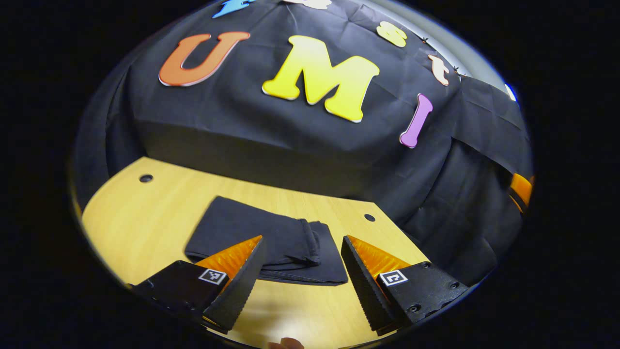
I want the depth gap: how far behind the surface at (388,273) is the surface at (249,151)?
39.0 cm
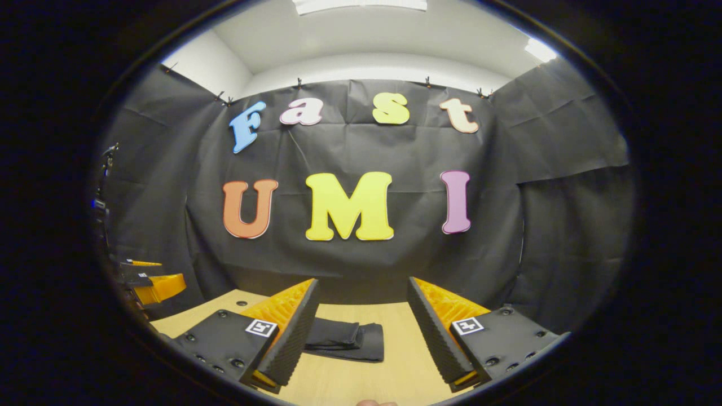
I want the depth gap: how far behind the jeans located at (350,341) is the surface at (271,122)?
34.7 cm
